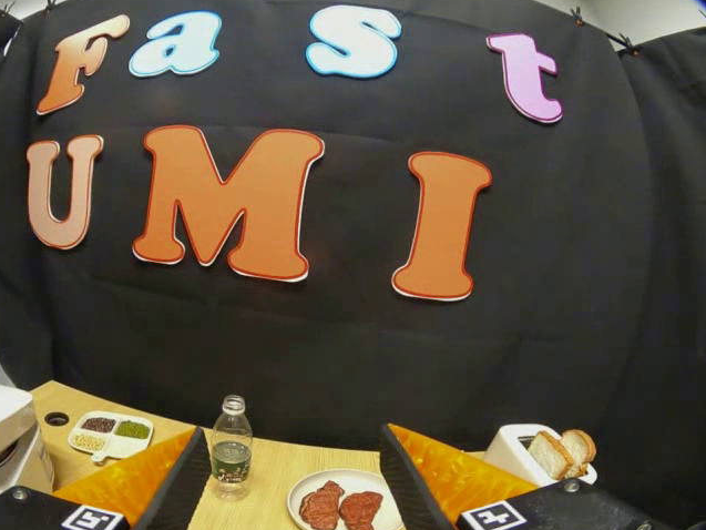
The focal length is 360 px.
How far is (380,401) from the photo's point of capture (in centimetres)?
63.5

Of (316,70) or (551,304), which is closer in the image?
(316,70)

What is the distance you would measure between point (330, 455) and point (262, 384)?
210mm

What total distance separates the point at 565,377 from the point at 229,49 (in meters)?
1.030

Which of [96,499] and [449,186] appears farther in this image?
[449,186]

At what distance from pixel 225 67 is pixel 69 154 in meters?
0.401

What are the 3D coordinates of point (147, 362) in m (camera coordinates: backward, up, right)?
(-0.620, -0.231, -0.419)

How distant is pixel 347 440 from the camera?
641mm

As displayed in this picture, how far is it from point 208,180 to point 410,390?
0.580m

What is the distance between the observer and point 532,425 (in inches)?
18.78

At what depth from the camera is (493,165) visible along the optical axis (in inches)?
23.68

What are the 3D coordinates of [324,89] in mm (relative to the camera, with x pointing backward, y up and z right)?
(-568, 361, -39)

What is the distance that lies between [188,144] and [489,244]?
58.4 centimetres

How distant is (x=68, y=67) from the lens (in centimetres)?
49.6

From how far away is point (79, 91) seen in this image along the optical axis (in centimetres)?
51.3

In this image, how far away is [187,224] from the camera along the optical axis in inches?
23.06

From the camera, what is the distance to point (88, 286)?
59.6 cm

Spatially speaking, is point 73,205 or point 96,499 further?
point 73,205

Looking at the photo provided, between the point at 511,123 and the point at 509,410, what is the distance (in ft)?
2.147

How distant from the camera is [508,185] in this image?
60.5 cm

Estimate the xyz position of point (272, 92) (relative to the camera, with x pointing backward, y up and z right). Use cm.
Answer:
(-56.2, 35.8, -13.3)
